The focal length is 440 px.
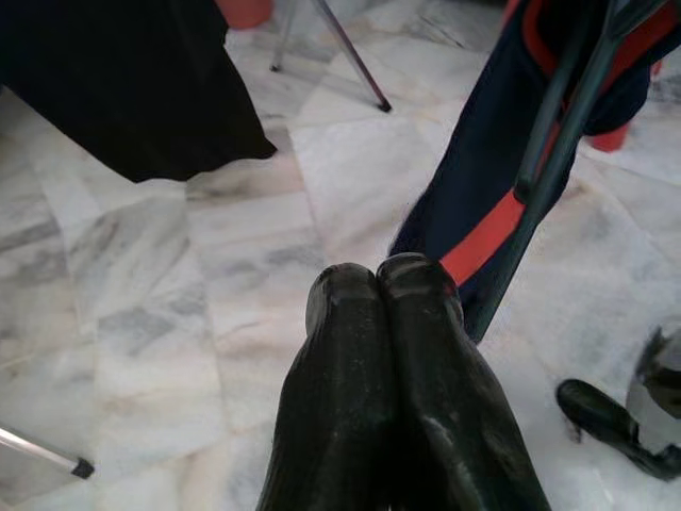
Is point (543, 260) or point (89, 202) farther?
point (89, 202)

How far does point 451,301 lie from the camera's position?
0.245ft

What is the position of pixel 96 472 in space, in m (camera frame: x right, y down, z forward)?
(-0.453, 0.397, 0.780)

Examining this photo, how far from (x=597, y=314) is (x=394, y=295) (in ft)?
2.73

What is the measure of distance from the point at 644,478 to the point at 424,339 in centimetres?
77.2

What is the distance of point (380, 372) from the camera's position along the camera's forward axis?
6.2 centimetres

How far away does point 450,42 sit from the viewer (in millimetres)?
1201

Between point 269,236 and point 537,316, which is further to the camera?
point 269,236

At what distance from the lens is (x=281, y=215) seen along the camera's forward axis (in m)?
0.98

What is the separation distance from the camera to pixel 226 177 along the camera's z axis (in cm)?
106.6

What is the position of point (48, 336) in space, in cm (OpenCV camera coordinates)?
(-64.4, 17.8, 92.9)

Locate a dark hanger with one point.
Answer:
(553,159)

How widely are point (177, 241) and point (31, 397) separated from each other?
42.7 centimetres

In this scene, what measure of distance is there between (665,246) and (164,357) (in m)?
1.01

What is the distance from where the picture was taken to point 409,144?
40.84 inches

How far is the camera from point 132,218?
3.448 feet

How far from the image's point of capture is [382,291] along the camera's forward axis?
0.267 ft

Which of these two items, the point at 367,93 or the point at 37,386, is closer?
the point at 37,386
